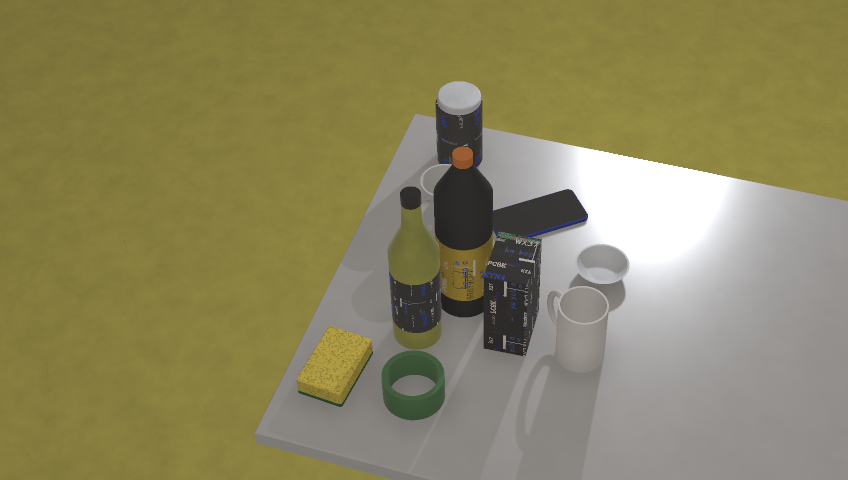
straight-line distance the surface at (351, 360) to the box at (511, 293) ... 0.26 m
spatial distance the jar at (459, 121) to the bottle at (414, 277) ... 0.39 m
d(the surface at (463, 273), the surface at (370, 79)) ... 1.84 m
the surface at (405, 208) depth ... 2.01 m
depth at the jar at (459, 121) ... 2.37 m
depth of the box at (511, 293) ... 2.09 m
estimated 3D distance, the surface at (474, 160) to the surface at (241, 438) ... 1.00 m
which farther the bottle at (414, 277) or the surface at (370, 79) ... The surface at (370, 79)
